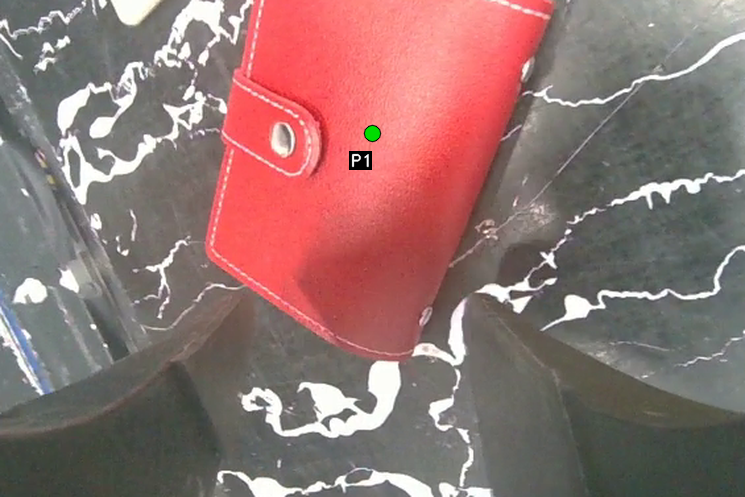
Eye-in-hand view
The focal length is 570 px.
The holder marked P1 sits 14.6 centimetres from the camera.
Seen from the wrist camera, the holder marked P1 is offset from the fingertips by 0.4 centimetres right.
